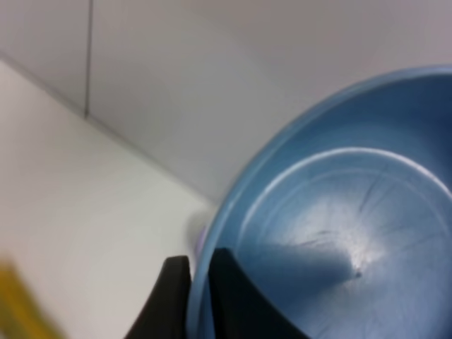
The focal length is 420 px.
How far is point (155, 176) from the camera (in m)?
0.633
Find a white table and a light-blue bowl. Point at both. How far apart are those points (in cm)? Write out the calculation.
White table: pixel (63, 204), depth ≈ 57.2 cm
Light-blue bowl: pixel (338, 233), depth ≈ 15.0 cm
Difference across the image ≈ 25.6 cm
Depth difference = 57.2 − 15.0 = 42.2 cm
Distance = √(difference across the image² + depth difference²) = √(25.6² + 42.2²) = 49.4 cm
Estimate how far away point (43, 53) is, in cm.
59.1
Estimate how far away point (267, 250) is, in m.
0.145
